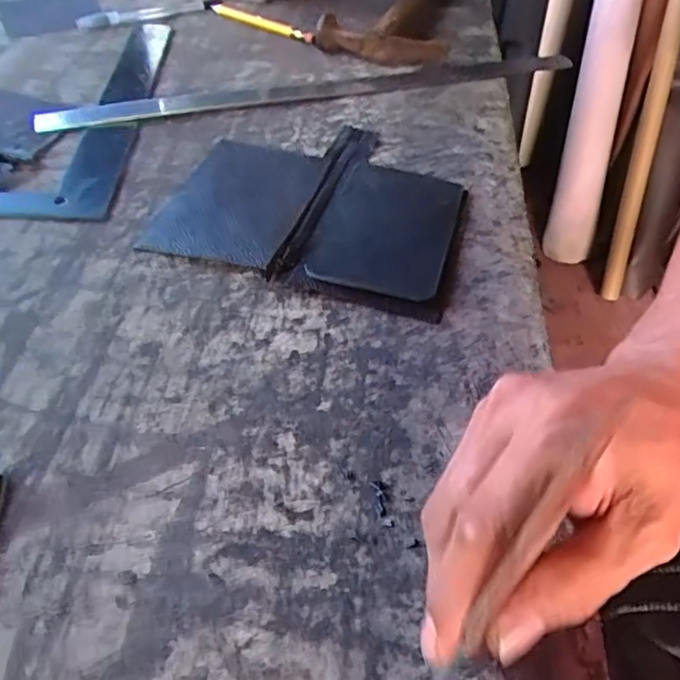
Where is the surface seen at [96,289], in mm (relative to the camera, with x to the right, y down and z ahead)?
(-142, -29, 346)

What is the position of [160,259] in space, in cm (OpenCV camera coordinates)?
(-11.0, -5.0, 36.4)

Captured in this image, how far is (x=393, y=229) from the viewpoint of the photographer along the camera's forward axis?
390 millimetres

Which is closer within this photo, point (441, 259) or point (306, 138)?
point (441, 259)

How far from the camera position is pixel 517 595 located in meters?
0.177

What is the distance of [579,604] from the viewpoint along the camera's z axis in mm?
180

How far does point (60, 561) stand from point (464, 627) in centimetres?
16.3

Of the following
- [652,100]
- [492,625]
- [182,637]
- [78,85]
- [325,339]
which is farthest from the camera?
[652,100]

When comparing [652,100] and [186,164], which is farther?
[652,100]

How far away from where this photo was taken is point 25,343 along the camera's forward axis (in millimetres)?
317

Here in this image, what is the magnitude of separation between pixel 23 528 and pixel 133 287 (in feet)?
0.495

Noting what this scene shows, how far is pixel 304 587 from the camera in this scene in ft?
0.779

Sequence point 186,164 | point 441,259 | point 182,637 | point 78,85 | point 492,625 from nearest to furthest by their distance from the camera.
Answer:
point 492,625, point 182,637, point 441,259, point 186,164, point 78,85

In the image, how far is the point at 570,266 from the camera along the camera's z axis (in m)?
1.627

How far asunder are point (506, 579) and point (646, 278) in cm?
157.6

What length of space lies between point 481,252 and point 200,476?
0.750 feet

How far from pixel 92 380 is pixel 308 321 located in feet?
0.387

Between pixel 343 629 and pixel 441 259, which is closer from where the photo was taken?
pixel 343 629

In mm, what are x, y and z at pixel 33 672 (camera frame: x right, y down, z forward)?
(-110, 119, 212)

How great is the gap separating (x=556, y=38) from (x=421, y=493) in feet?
5.566

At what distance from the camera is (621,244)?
1.585 meters

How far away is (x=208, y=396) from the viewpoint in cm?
29.8

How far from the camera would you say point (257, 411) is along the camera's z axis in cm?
29.2
